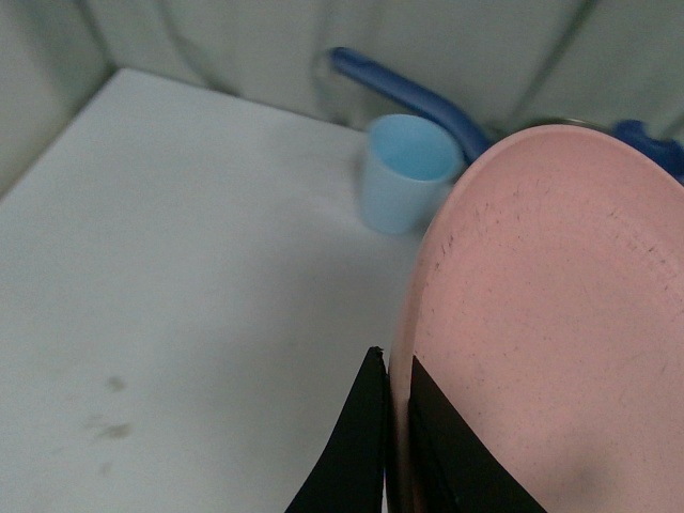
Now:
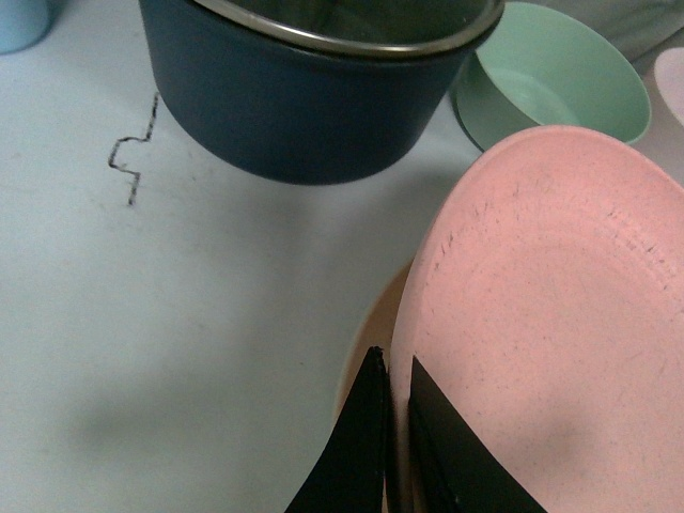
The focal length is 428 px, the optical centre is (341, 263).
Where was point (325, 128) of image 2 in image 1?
hidden
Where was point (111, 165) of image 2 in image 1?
hidden
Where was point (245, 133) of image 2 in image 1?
hidden
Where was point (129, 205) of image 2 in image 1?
hidden
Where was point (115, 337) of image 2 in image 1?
hidden
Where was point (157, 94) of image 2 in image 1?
hidden
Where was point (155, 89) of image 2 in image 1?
hidden
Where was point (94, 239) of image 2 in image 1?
hidden
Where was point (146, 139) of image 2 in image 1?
hidden
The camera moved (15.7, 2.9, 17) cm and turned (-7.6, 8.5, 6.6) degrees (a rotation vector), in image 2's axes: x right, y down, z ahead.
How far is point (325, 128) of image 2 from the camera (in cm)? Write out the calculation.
Match in image 1: hidden, so can't triangulate
Depth by eye ≈ 17.9 cm
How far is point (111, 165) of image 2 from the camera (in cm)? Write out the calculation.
Match in image 1: hidden, so can't triangulate
Depth by eye ≈ 19.9 cm
